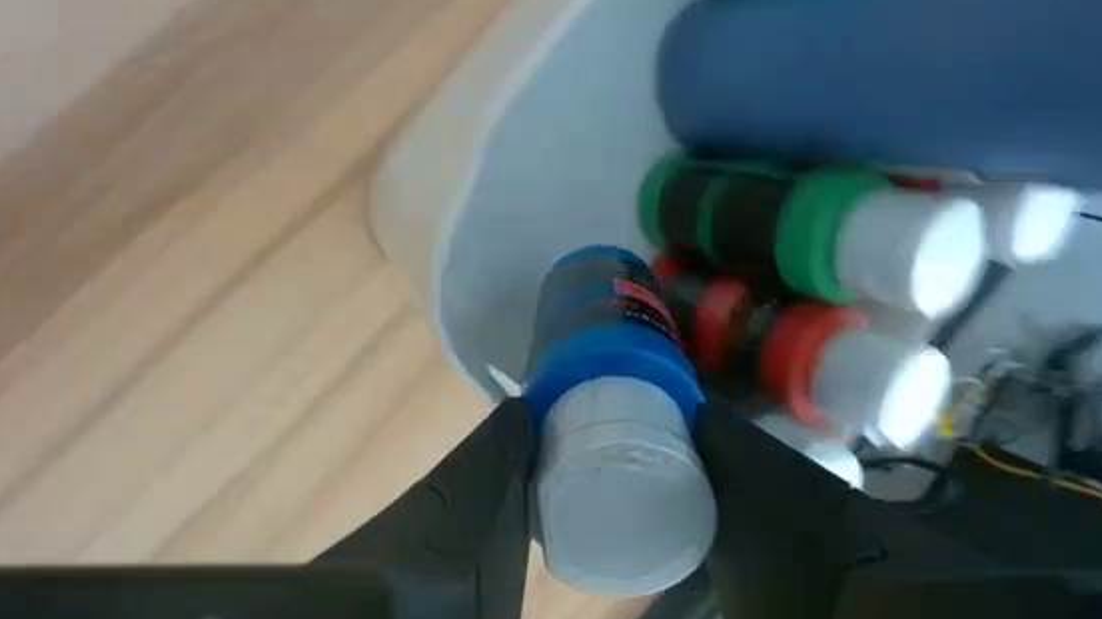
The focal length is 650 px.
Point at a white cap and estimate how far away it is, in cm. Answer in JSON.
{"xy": [623, 500], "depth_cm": 8.4}
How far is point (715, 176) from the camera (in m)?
0.186
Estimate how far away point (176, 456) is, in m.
0.176
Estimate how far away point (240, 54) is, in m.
0.151
